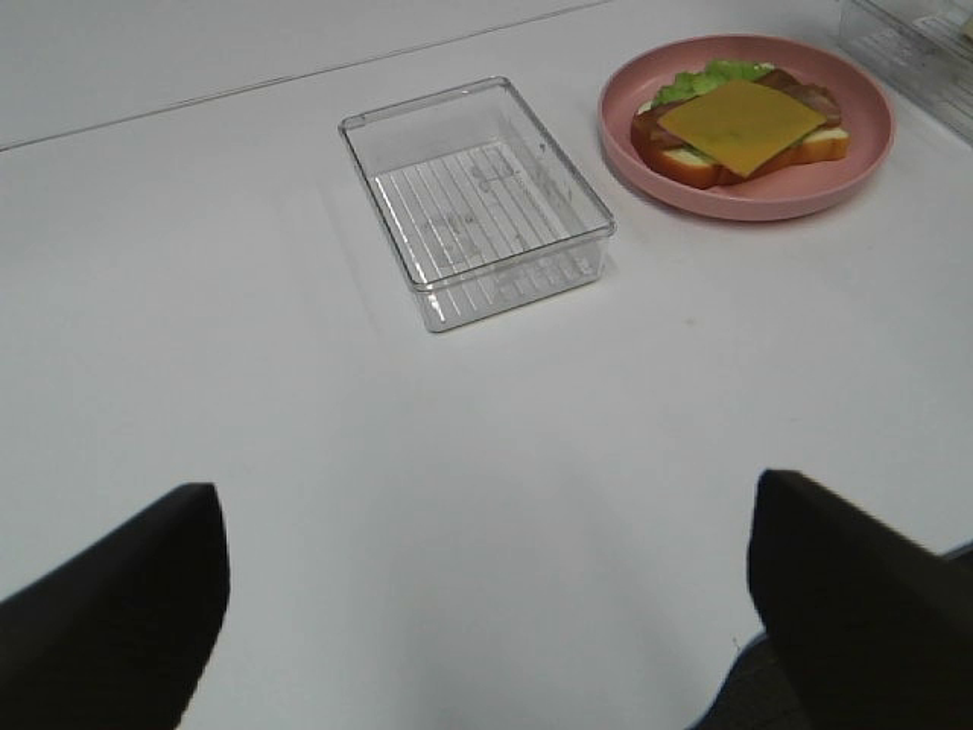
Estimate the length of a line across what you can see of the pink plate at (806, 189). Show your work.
Physical span: about 20.3 cm
Edges: (601, 127), (893, 127)
Span in the image = 893 - 601 = 292 px
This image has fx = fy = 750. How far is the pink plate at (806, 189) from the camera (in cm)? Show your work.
Distance from the camera = focal length * physical span / span in the image = 750 * 20.3 / 292 = 52.1 cm
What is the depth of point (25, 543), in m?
0.40
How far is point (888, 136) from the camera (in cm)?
52.7
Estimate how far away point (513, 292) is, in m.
0.47
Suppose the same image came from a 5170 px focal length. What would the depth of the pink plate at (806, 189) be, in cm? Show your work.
Distance from the camera = focal length * physical span / span in the image = 5170 * 20.3 / 292 = 359.4 cm
